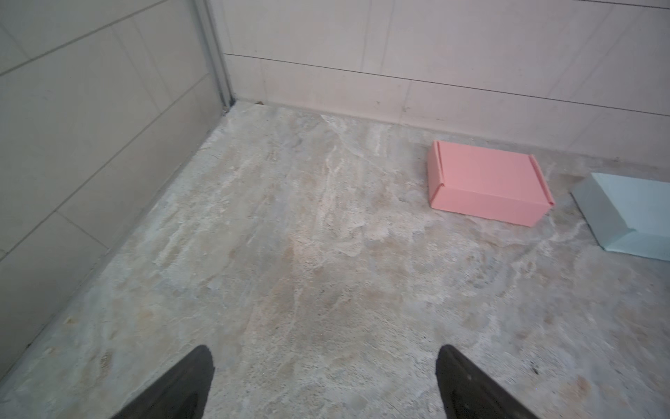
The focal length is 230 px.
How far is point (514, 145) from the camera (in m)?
0.459
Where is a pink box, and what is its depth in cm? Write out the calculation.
Location: (485, 184)
Edges: (485, 218), (496, 149)
Size in the image = √((496 - 485)² + (218 - 149)²) = 70 px
Physical size ≈ 11.3 cm
Distance from the camera = focal length × physical size / size in the image = 230 × 11.3 / 70 = 37.1 cm
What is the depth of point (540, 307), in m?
0.284
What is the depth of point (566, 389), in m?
0.239
